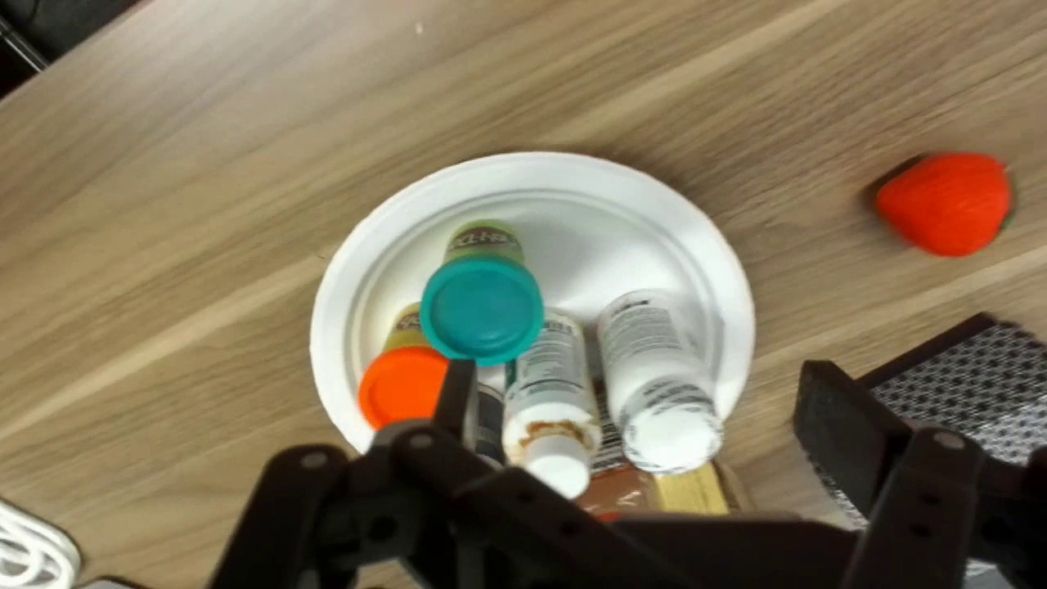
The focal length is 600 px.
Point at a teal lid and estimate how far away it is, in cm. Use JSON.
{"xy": [481, 313], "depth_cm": 23.3}
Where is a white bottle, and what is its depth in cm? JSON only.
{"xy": [649, 324], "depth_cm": 27.2}
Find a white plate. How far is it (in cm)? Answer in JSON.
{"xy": [616, 236], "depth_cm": 28.5}
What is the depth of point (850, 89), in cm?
25.3
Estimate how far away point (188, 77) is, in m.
0.25
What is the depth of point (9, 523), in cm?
37.4
